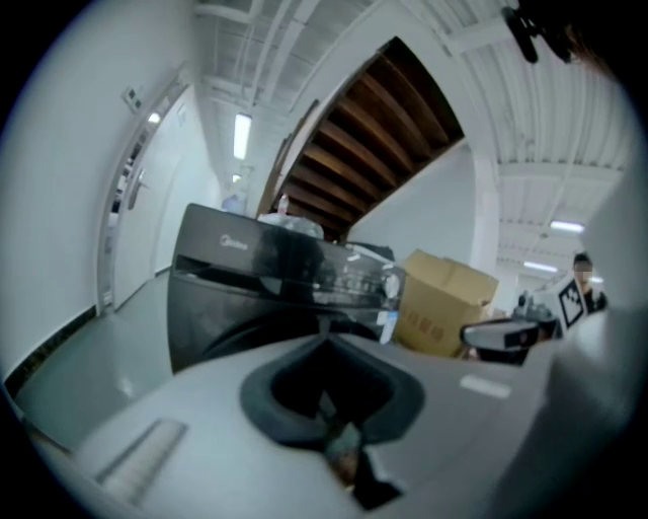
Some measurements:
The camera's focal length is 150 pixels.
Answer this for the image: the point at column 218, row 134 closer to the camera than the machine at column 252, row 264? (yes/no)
No
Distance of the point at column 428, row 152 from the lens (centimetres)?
129.5 cm
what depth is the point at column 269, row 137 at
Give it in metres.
1.862 m
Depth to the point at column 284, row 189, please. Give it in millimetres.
1639 mm
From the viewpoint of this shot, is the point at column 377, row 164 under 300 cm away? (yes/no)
Yes
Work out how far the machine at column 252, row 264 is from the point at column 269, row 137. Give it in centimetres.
256.6 cm
